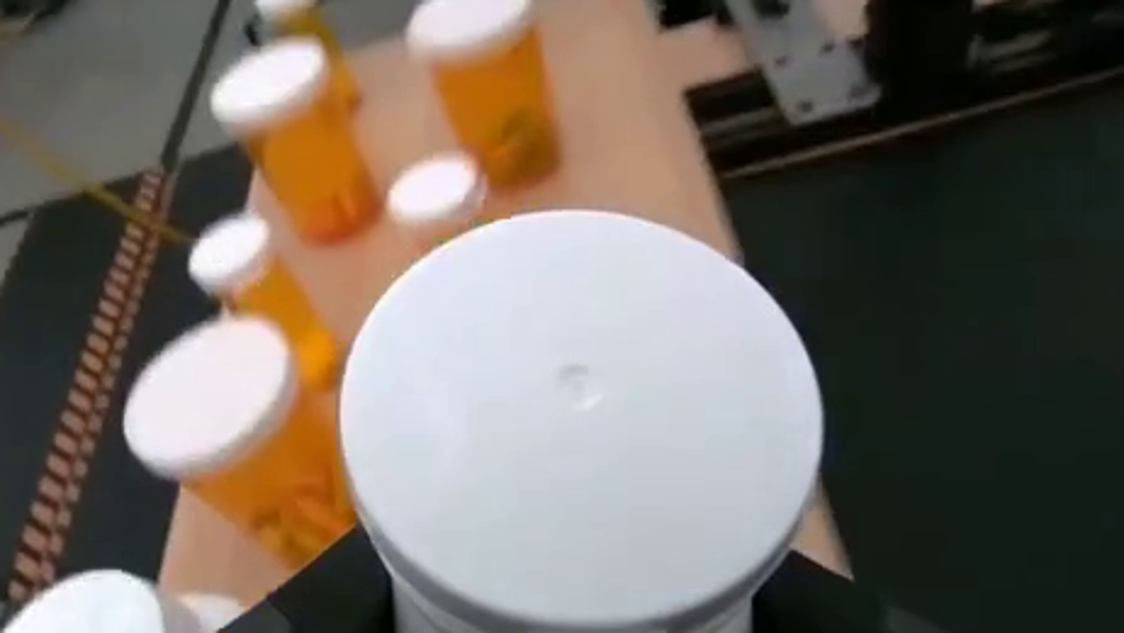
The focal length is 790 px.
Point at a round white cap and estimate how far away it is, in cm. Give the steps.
Position in the image: (582, 415)
Edges: (341, 424), (821, 424)
Size in pixels = 821 - 341 = 480 px
Real size ≈ 4.2 cm
Depth = focal length × real size / size in pixels = 790 × 4.2 / 480 = 6.9 cm
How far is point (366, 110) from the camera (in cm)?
37.0
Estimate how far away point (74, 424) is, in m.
1.91
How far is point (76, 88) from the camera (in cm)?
309.1
